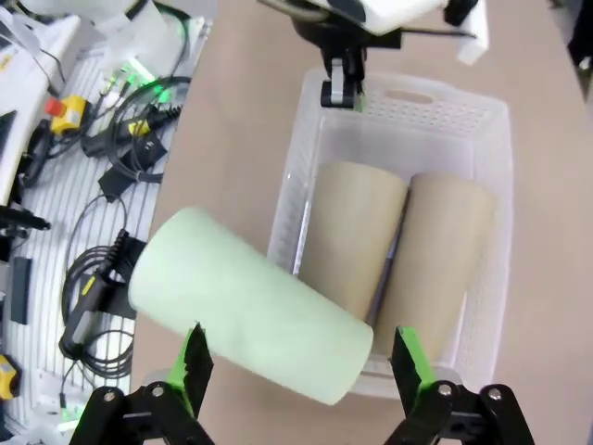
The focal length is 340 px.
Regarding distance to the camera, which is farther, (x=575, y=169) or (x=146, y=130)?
(x=146, y=130)

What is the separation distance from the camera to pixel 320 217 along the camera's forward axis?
0.27 metres

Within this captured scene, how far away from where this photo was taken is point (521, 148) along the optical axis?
342 millimetres

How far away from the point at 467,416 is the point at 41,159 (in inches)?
32.26

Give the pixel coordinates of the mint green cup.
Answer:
(251, 307)

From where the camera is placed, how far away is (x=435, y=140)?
0.36m

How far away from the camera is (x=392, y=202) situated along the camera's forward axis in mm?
271

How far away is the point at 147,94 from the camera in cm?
58.2

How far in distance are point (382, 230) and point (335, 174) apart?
0.06 m

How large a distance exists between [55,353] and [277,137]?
1.982 feet

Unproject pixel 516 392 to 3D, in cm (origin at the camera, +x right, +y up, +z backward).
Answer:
(23.9, -17.2, -28.8)

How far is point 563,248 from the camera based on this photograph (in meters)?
0.31

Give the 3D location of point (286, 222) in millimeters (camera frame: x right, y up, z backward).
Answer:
(-11, 12, -303)

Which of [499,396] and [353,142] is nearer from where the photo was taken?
[499,396]

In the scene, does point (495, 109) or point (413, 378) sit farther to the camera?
point (495, 109)

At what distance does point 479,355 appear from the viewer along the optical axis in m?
0.26

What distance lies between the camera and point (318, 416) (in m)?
0.32

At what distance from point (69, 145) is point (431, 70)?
688 millimetres
